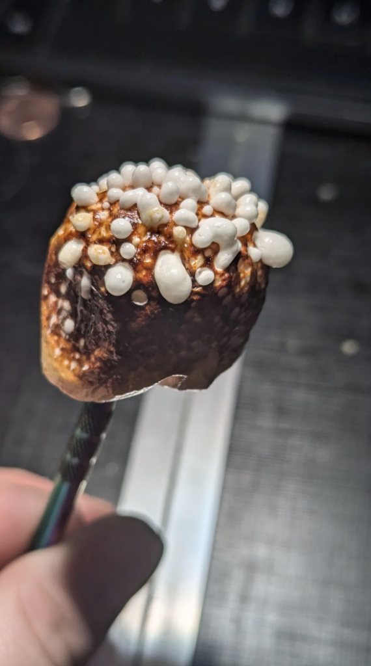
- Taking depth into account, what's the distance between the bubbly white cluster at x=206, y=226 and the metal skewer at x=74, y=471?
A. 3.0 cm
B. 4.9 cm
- B
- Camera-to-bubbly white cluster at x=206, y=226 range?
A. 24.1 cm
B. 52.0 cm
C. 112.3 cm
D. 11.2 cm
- D
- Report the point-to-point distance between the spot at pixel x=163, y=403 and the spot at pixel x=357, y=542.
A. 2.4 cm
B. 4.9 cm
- B
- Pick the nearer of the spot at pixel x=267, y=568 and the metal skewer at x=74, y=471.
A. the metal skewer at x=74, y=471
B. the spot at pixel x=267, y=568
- A
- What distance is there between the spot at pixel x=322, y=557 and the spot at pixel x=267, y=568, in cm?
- 1.1 cm
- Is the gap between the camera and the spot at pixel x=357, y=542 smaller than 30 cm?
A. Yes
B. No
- A
